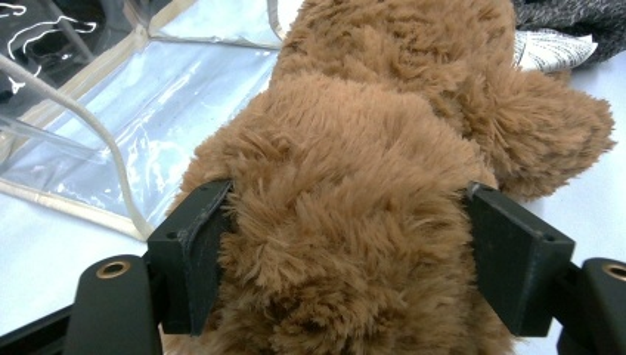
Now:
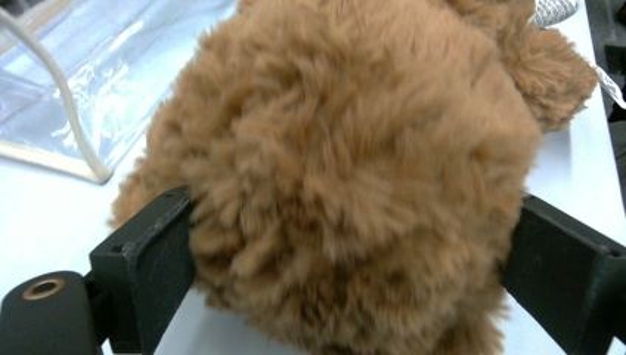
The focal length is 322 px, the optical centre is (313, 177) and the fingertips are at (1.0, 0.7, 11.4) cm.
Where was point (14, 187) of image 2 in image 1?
[67, 243]
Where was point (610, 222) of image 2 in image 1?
out of view
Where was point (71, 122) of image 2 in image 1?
[120, 178]
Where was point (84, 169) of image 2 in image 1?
[130, 226]
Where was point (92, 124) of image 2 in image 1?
[138, 181]
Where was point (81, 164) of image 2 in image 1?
[127, 222]
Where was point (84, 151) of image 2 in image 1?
[130, 209]
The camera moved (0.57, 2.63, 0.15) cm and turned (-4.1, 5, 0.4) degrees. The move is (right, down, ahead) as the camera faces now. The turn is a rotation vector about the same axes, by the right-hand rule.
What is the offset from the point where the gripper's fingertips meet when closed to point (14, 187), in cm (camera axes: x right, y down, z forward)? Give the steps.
In image 1: (67, 243)
Lens distortion: small
Without the rotation = (67, 243) rotated by (4.1, -5, -0.4) degrees = (23, 225)
Disparity in y = 225 − 187 = 38 px
Pixels from centre = 225 − 177 = 48 px
Depth = (focal length × move down − pixels from centre × move ahead) ÷ disparity = (322 × 2.63 − 48 × 0.15) ÷ 38 = (846.86 − 7.2) ÷ 38 = 839.66 ÷ 38 = 22.1 cm
Right of the camera ≈ -20.8 cm
Down from the camera ≈ 0.7 cm
From the fingertips = (right, down, depth) − fingertips = (-20.8, 0.7, 22.1) − (1.0, 0.7, 11.4) = (-21.8, 0.0, 10.7) cm
If I closed now, would that point be between the fingertips? no
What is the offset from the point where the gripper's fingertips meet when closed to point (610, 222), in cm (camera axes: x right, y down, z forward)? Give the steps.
In image 1: out of view, so can't triangulate
Depth ≈ 17.2 cm
Right of the camera ≈ 16.1 cm
Down from the camera ≈ 2.4 cm
From the fingertips = (right, down, depth) − fingertips = (16.1, 2.4, 17.2) − (1.0, 0.7, 11.4) = (15.1, 1.7, 5.8) cm
If I closed now, would that point be between the fingertips? no
